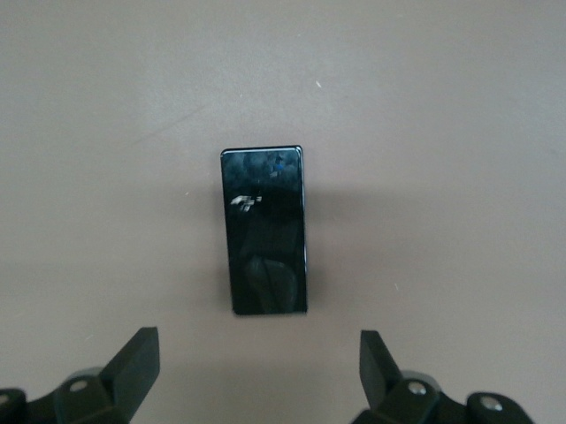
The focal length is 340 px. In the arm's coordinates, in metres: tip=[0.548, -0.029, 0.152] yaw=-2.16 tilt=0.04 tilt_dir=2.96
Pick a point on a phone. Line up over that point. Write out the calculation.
Phone: pixel (263, 230)
Where the gripper would land: (268, 253)
Offset right in the picture ≈ -0.004 m
Offset up in the picture ≈ 0.022 m
Picture right, in the arm's axes = (cos(yaw), sin(yaw)) = (cos(-2.16), sin(-2.16)) = (-0.556, -0.831)
Picture up, in the arm's axes = (-sin(yaw), cos(yaw)) = (0.831, -0.556)
Move = offset right · picture right + offset up · picture up = -0.004 · (-0.556, -0.831) + 0.022 · (0.831, -0.556) = (0.021, -0.009) m
Target = tip + move = (0.548, -0.029) + (0.021, -0.009) = (0.569, -0.038) m
Length of the move = √(0.021² + (-0.009)²) = 0.023 m
Lined up before the move (within 0.02 m)? 0.023 ≥ 0.02, so no
